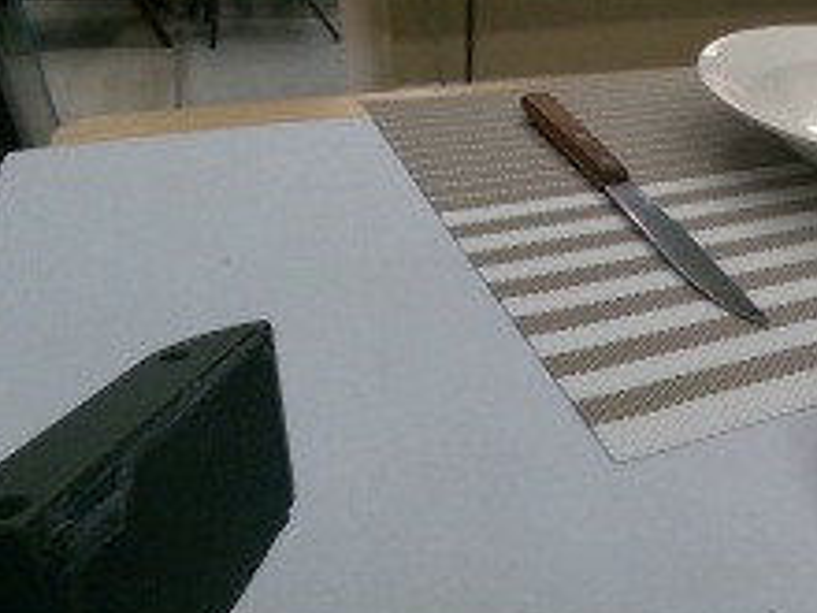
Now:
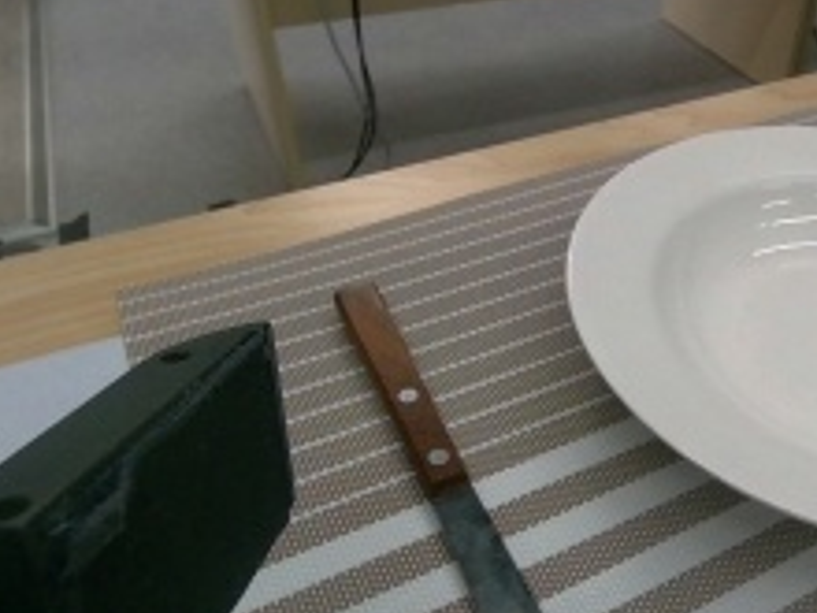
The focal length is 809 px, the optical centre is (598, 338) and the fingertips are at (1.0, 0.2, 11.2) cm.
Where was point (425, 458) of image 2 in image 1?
[597, 163]
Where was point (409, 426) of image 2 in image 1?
[583, 149]
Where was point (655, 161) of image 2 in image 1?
[750, 36]
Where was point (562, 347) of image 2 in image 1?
[692, 140]
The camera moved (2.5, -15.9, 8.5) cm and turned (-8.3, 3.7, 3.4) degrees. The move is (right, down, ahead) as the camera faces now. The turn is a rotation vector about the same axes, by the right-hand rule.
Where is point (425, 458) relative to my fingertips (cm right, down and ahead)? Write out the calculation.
Same point in image 1: (597, 163)
Lens distortion: small
With the camera's turn undone = (597, 163) rotated by (8.3, -3.7, -3.4) degrees = (529, 37)
Disparity in y = 37 − 458 = -421 px
Pixels from centre = 37 − 338 = -301 px
Depth = (focal length × move down − pixels from centre × move ahead) ÷ disparity = (809 × (-15.9) − (-301) × 8.5) ÷ (-421) = (-12863.1 − (-2558.5)) ÷ (-421) = -10304.6 ÷ (-421) = 24.5 cm
Right of the camera = (x − centre x) × depth ÷ focal length = (425 − 598) × 24.5 ÷ 809 = -5.2 cm
Down from the camera = (y − centre y) × depth ÷ focal length = (458 − 338) × 24.5 ÷ 809 = 3.6 cm
From the fingertips = (right, down, depth) − fingertips = (-5.2, 3.6, 24.5) − (1.0, 0.2, 11.2) = (-6.2, 3.4, 13.3) cm
Between the fingers? no
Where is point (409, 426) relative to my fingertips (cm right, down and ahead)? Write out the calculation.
Same point in image 1: (583, 149)
Lens distortion: small
With the camera's turn undone = (583, 149) rotated by (8.3, -3.7, -3.4) degrees = (513, 22)
Disparity in y = 22 − 426 = -404 px
Pixels from centre = 22 − 338 = -316 px
Depth = (focal length × move down − pixels from centre × move ahead) ÷ disparity = (809 × (-15.9) − (-316) × 8.5) ÷ (-404) = (-12863.1 − (-2686)) ÷ (-404) = -10177.1 ÷ (-404) = 25.2 cm
Right of the camera = (x − centre x) × depth ÷ focal length = (409 − 598) × 25.2 ÷ 809 = -5.9 cm
Down from the camera = (y − centre y) × depth ÷ focal length = (426 − 338) × 25.2 ÷ 809 = 2.7 cm
From the fingertips = (right, down, depth) − fingertips = (-5.9, 2.7, 25.2) − (1.0, 0.2, 11.2) = (-6.9, 2.5, 14.0) cm
Between the fingers? no
